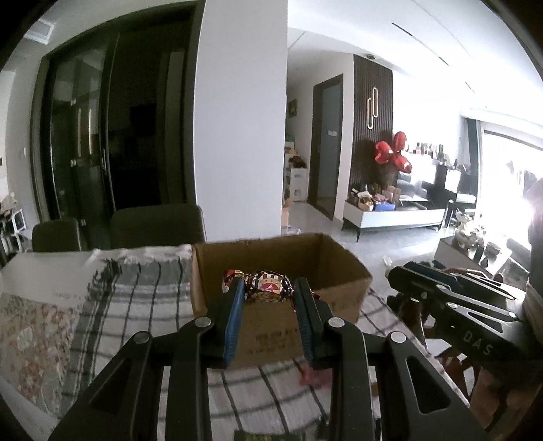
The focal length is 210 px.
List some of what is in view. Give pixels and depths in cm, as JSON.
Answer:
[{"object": "dark gold-patterned wrapped snack", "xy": [267, 287], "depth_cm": 12.1}, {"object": "brown cardboard box", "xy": [343, 271], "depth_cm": 32.2}, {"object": "checked cloth", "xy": [142, 305], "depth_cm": 36.9}]

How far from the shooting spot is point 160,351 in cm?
6.2

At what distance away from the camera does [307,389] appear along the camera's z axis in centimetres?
23.5

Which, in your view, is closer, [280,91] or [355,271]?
[355,271]

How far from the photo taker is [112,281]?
1.349ft

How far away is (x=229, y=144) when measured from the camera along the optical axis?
1.227 m

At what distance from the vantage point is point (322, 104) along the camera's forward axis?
2.871 m

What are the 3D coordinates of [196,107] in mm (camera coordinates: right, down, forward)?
(-450, -766, 1072)

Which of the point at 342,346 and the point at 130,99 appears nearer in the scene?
the point at 342,346

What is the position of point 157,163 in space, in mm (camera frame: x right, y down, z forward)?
(-829, -503, 1332)

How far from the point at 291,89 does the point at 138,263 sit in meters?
4.327

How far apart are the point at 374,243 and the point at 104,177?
277.3 centimetres

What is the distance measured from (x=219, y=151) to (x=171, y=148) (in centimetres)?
38.5

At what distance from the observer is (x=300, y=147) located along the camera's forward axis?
3.698 meters

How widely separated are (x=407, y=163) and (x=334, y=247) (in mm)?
2470

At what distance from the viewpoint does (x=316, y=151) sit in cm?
328.6

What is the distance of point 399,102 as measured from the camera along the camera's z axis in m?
2.050

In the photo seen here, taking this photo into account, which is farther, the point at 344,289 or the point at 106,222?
the point at 106,222
